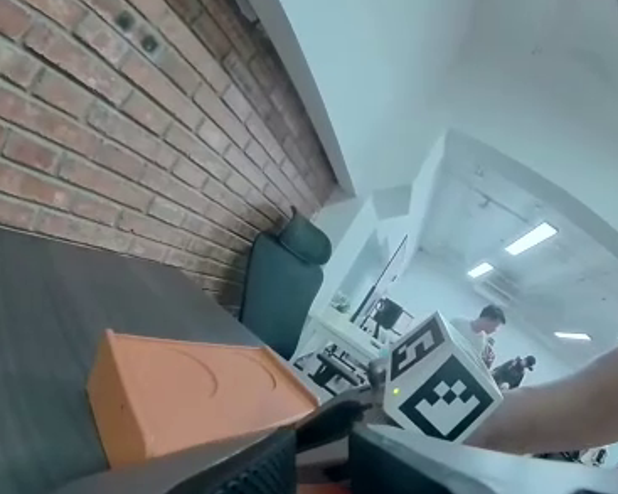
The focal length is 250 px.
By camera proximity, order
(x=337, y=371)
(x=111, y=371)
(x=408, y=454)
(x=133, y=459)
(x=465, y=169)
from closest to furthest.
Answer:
(x=408, y=454), (x=133, y=459), (x=111, y=371), (x=337, y=371), (x=465, y=169)

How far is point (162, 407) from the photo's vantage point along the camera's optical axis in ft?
0.527

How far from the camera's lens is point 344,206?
1330 millimetres

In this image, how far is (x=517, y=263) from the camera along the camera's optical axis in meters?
3.542

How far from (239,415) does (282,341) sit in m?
0.871

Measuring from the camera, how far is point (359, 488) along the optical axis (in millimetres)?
70

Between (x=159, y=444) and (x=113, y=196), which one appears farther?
(x=113, y=196)

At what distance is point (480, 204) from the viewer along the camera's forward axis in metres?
3.134

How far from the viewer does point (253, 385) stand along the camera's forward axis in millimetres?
271

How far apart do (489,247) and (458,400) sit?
4701 millimetres

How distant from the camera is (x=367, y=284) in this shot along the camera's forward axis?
2392 mm

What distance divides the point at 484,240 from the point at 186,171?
14.576ft

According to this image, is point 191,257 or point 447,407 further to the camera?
point 191,257

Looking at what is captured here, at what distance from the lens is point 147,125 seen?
505mm

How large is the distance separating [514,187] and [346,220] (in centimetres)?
247.2

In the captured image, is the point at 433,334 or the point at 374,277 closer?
the point at 433,334

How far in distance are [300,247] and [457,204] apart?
338.0 cm

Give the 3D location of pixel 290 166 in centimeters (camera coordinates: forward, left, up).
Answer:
(99.1, 7.1, 31.3)

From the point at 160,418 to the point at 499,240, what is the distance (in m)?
4.500

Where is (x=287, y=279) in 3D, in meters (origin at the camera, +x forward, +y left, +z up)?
(1.014, 0.088, -0.126)

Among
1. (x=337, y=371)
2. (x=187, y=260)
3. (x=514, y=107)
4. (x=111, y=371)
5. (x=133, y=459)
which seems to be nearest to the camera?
(x=133, y=459)

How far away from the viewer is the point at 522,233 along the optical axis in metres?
2.825

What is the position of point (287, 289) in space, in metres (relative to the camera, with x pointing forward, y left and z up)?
(1.026, 0.090, -0.170)
